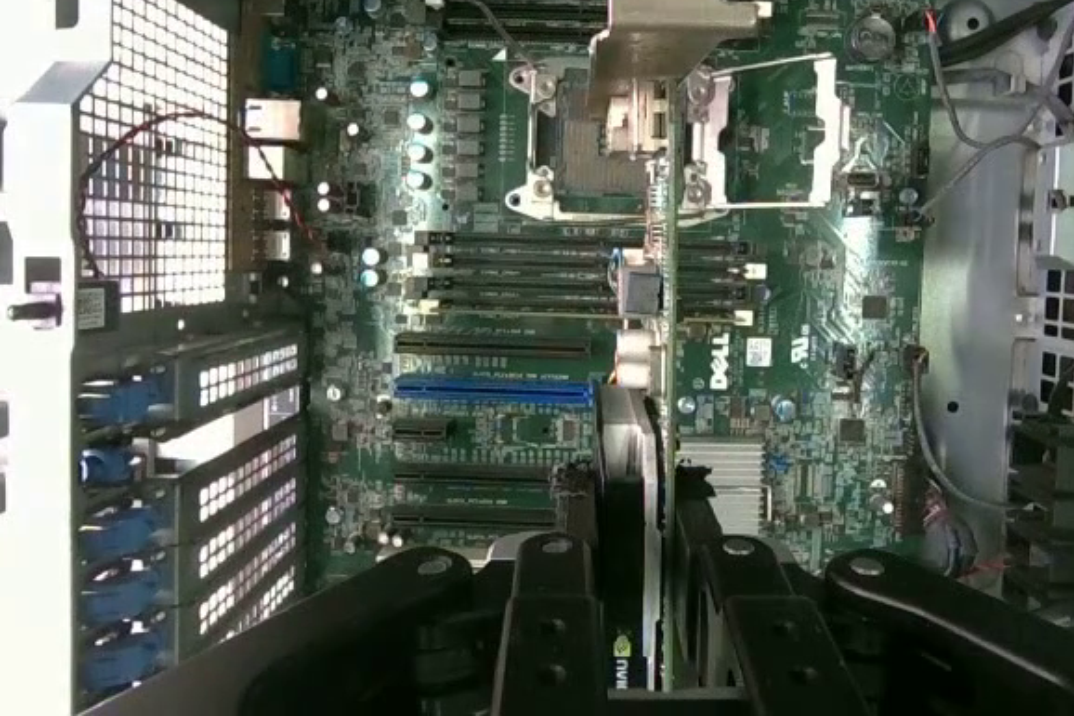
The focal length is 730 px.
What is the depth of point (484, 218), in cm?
33.7
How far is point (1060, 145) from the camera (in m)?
0.255
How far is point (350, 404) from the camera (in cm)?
34.1
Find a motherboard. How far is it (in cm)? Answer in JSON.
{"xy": [517, 251], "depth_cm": 33.6}
